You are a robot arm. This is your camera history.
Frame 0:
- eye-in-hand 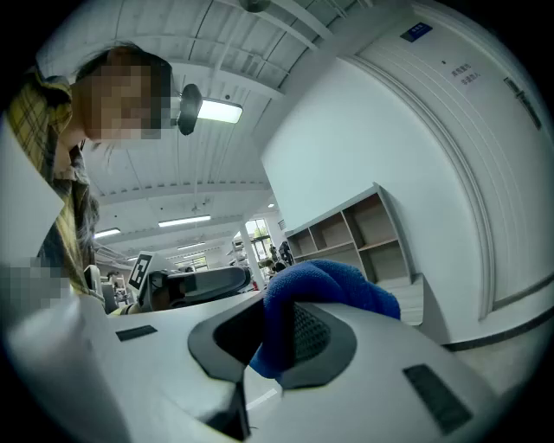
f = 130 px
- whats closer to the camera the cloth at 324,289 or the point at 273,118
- the cloth at 324,289
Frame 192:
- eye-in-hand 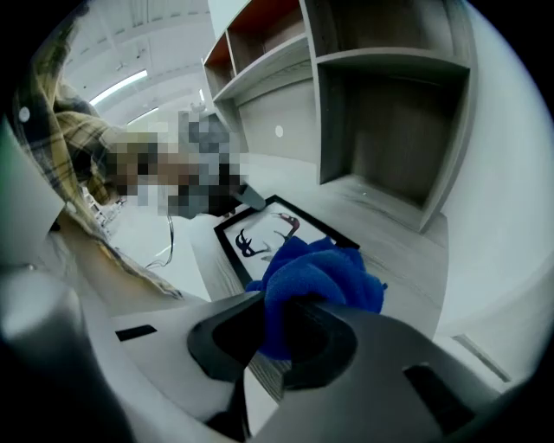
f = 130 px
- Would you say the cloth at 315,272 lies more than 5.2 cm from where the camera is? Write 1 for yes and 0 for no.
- 1
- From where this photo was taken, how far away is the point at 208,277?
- 18.2 cm
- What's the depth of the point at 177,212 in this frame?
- 16.9 cm
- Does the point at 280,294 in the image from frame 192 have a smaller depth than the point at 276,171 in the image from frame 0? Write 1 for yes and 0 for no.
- 1
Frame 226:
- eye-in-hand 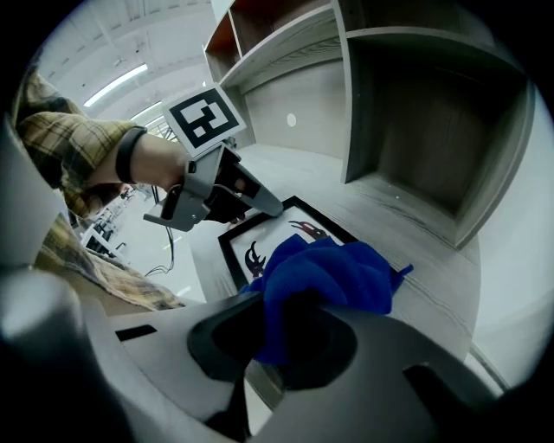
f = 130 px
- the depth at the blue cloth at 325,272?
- 9.1 cm
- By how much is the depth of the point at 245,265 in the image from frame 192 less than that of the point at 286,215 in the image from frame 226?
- 2.9 cm
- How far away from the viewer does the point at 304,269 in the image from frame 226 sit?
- 9.1 cm
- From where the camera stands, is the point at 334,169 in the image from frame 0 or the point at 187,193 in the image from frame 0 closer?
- the point at 334,169 in the image from frame 0
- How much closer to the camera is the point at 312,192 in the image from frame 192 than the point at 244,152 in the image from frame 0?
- 178.9 cm
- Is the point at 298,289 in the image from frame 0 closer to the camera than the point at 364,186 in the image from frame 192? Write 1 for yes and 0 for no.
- 1
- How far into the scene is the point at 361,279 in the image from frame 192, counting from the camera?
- 9.7 cm
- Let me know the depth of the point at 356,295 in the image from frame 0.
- 8.7 cm
